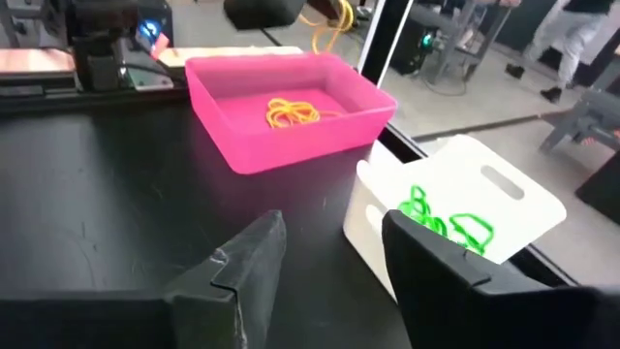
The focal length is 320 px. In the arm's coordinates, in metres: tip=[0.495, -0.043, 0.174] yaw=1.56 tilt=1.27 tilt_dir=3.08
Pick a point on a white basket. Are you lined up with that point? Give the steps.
White basket: at (455, 207)
Spot straight below the gripper: below the image
Offset right in the image ≈ 0.206 m
Offset up in the image ≈ 0.209 m
Image right, in the arm's axes = (cos(yaw), sin(yaw)) = (cos(1.56), sin(1.56)) = (0.011, 1.000)
Image up, in the arm's axes = (-sin(yaw), cos(yaw)) = (-1.000, 0.011)
Move = offset right × image right + offset up × image up = 0.206 × (0.011, 1.000) + 0.209 × (-1.000, 0.011) = (-0.207, 0.208) m
Goal = tip + move = (0.495, -0.043) + (-0.207, 0.208) = (0.288, 0.165) m
Distance to move = √((-0.207)² + 0.208²) = 0.293 m
Lined up (within 0.02 m)? 0.293 ≥ 0.02, so no
